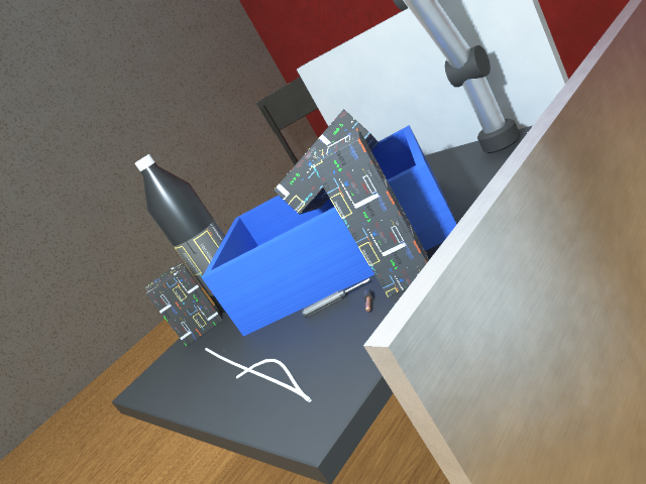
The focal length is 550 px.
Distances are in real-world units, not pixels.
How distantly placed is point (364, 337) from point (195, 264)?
1.356 ft

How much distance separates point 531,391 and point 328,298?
1.414 feet

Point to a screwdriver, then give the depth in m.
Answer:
(329, 299), 0.819 m

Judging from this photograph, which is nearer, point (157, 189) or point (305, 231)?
point (305, 231)

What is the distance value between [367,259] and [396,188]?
0.390 ft

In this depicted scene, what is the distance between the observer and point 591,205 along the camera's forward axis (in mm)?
522

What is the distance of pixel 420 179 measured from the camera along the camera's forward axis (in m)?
0.773

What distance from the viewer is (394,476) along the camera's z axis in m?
1.389

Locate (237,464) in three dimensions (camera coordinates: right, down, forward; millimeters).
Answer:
(-274, 715, 1773)

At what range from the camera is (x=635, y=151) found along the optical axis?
610 mm

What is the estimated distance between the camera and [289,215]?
1.071 m

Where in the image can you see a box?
[370, 211]

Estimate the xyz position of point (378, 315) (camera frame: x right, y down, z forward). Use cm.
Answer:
(7.2, 9.6, 72.7)

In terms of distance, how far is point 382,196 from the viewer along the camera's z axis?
69.7 centimetres

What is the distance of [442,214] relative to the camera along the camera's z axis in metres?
0.792

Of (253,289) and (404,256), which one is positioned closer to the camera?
(404,256)

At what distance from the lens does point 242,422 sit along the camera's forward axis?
26.54 inches

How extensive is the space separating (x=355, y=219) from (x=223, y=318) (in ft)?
1.344

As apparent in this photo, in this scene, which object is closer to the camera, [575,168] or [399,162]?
[575,168]
